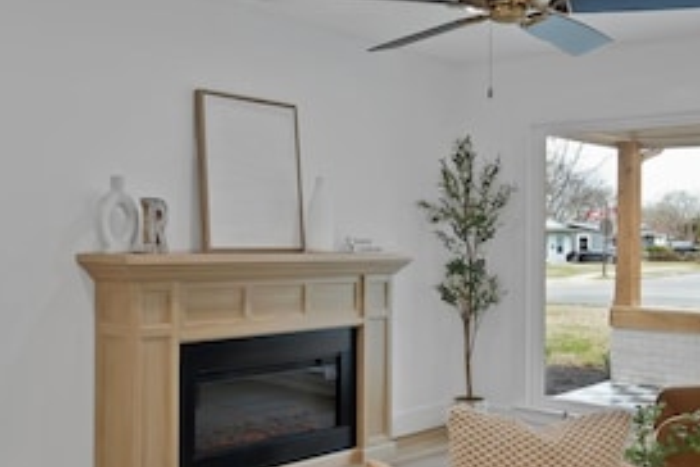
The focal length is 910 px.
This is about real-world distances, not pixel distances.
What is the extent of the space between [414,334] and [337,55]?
1.87 meters

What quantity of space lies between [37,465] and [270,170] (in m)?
1.91

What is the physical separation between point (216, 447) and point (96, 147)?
1.56 meters

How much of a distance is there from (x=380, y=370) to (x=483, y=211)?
139 cm

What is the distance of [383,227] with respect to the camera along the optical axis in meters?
5.72

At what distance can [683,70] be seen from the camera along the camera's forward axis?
524 centimetres

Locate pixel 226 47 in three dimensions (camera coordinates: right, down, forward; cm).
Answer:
(-64, -97, 480)

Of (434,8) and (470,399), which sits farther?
(470,399)

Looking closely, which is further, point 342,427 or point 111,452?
point 342,427

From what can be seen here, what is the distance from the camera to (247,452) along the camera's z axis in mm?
4601

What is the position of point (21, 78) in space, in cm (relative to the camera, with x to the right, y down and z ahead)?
(-141, -67, 399)

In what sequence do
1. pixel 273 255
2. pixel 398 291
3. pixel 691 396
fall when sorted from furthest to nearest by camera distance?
pixel 398 291 → pixel 273 255 → pixel 691 396

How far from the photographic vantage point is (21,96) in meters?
3.98

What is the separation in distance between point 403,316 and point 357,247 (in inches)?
30.0

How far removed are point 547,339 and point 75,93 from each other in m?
3.59

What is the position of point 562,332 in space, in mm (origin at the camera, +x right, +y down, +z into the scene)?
(1603, 745, 6778)

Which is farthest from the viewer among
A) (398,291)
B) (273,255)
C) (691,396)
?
(398,291)

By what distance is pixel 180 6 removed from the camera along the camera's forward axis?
4.59 meters

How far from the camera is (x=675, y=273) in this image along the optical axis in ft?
22.1

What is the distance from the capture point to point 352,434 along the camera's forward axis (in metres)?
5.17

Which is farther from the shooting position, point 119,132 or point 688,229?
point 688,229

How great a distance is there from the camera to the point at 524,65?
5.97 meters

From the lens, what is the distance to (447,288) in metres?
6.07
